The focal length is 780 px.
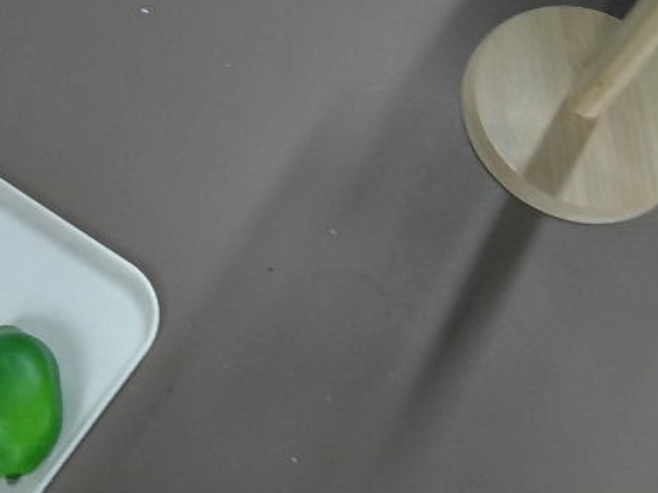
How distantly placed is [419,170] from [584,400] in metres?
0.16

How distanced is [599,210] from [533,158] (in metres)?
0.05

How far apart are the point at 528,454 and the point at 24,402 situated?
25.9 centimetres

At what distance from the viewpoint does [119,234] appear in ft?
1.43

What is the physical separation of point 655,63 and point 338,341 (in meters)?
0.28

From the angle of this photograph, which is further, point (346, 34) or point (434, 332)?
point (346, 34)

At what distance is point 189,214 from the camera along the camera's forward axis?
445 mm

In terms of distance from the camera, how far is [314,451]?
405mm

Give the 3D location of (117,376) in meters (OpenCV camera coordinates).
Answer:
(-0.110, 0.068, 0.404)

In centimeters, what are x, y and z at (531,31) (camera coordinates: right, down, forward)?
(13.0, -13.8, 51.3)

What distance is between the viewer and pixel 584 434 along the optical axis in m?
0.43

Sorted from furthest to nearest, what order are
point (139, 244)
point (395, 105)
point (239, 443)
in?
point (395, 105)
point (139, 244)
point (239, 443)

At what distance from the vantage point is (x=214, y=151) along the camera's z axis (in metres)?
0.46

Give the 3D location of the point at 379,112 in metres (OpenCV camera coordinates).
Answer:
(0.031, -0.082, 0.485)

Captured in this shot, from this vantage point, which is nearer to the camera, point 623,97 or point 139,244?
point 139,244

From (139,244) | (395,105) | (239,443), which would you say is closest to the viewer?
(239,443)

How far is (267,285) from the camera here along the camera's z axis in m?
0.43

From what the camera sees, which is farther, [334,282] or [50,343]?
[334,282]

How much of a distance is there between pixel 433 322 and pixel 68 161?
0.740 ft

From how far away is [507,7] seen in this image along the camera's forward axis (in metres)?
0.53

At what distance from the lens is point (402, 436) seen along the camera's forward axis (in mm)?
414

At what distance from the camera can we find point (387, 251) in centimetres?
45.2

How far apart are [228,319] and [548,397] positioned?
182 millimetres
